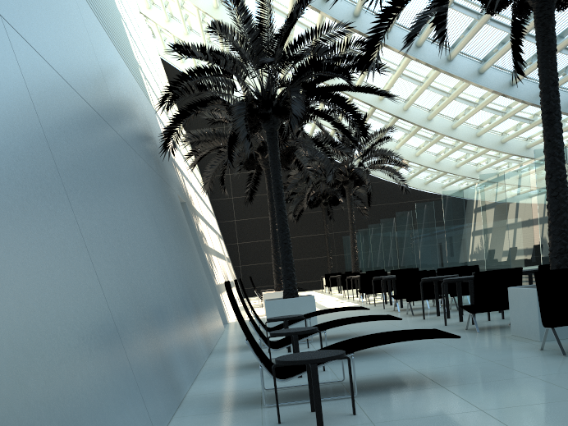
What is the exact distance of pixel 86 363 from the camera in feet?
13.7

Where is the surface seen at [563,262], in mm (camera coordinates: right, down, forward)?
(3529, 621, 9093)

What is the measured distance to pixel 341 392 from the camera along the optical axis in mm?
6520

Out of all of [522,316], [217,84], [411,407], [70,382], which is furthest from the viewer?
[217,84]

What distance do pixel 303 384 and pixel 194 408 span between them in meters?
1.19

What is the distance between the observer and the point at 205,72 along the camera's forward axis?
48.8ft

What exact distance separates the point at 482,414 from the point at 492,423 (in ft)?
1.01

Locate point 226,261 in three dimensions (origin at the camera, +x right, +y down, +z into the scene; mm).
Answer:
(-2719, 2303, 34316)

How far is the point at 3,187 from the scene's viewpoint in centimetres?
393

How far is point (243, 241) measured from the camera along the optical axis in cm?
3941

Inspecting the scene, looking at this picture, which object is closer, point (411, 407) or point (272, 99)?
point (411, 407)

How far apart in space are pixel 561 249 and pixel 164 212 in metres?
6.34

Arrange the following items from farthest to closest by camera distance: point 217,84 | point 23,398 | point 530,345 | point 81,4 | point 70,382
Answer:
point 217,84 → point 81,4 → point 530,345 → point 70,382 → point 23,398

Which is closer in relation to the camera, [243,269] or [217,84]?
[217,84]

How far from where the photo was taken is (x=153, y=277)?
8201mm

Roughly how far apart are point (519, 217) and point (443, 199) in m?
3.62

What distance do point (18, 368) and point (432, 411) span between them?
3291mm

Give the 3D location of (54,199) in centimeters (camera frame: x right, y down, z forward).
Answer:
(-155, -8, 495)

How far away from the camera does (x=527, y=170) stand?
13.3m

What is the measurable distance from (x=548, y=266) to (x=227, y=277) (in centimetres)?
1887

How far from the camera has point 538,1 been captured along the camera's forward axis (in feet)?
30.9

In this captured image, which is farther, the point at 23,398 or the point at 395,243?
the point at 395,243

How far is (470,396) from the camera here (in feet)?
18.7
